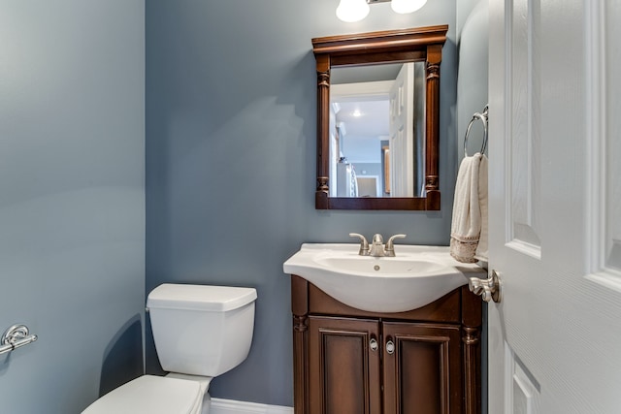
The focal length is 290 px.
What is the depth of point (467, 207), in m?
1.033
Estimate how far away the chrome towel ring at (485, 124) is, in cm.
102.1
